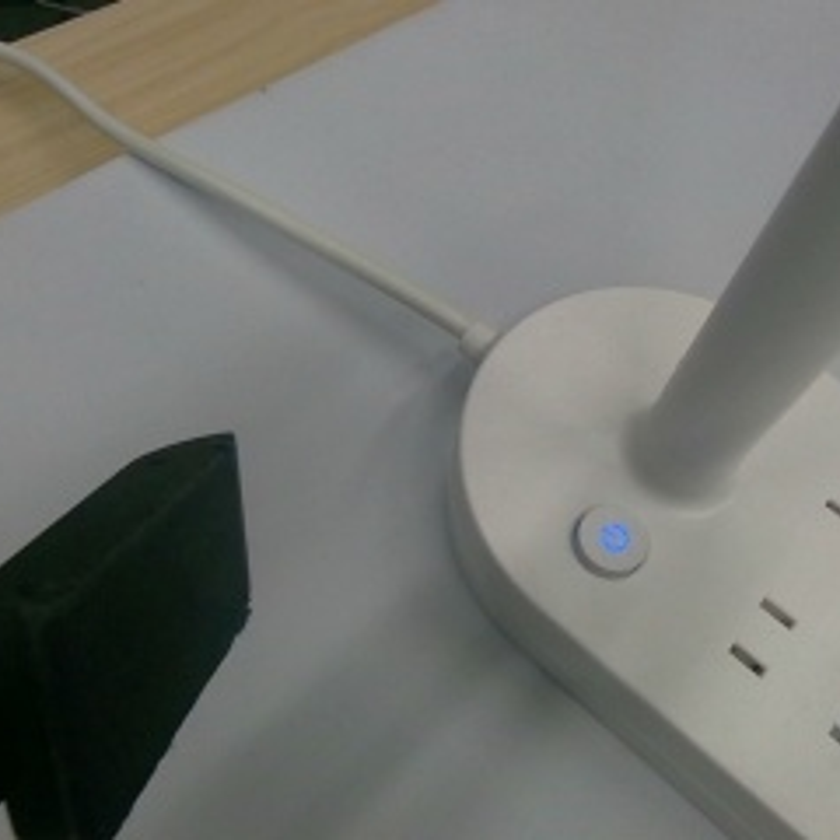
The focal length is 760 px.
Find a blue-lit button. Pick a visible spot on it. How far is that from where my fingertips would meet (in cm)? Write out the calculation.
Where the fingertips would meet: pixel (558, 471), depth ≈ 11.4 cm
Blue-lit button: pixel (610, 540), depth ≈ 15.9 cm
Ahead = object depth - fingertip depth = 15.9 - 11.4 = 4.5 cm
Right of the fingertips ≈ 1.5 cm
Down from the fingertips ≈ 1.8 cm
Straight-line distance = √(ahead² + right² + down²) = √(4.5² + 1.5² + 1.8²) = 5.1 cm
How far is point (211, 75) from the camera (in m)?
0.281
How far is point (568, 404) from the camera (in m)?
0.176
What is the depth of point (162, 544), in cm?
7.6
